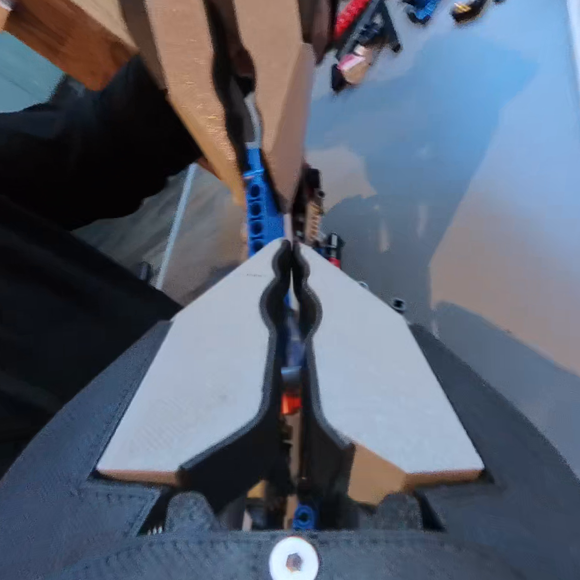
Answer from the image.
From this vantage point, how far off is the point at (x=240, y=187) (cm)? 16.6 cm.
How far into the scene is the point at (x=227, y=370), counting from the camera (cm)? It's about 8.3 cm away.
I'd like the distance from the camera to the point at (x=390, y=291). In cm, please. The depth is 25.5 cm.
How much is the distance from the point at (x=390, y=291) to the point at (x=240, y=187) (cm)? Around 12.9 cm.
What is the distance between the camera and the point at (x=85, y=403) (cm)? That's 7.6 cm.
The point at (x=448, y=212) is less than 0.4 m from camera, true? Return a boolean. true
